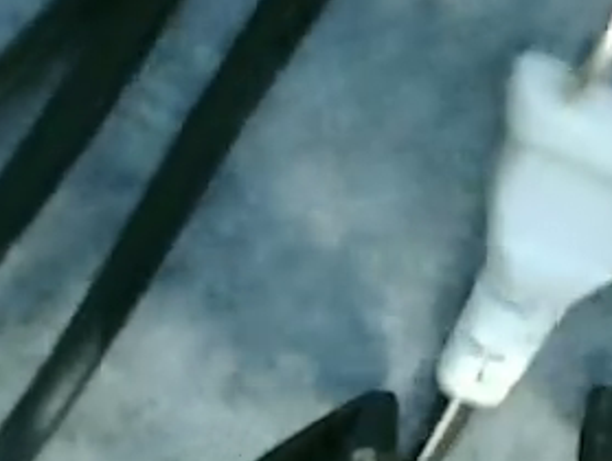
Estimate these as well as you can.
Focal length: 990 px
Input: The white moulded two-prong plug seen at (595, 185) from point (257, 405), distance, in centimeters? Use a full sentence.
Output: A straight line from the white moulded two-prong plug seen at (595, 185) to point (257, 405) would be 5.4 cm long.
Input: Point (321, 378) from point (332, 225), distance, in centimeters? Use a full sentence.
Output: A straight line from point (321, 378) to point (332, 225) would be 2.2 cm long.
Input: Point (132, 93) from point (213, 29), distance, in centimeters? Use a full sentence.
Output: A straight line from point (132, 93) to point (213, 29) would be 1.3 cm long.
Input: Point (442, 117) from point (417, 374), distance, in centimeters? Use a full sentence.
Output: A straight line from point (442, 117) to point (417, 374) would be 3.5 cm long.
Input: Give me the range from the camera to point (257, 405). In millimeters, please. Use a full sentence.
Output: Looking through the camera, point (257, 405) is about 134 mm away.
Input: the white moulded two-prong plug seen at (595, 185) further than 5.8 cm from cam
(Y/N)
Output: Y
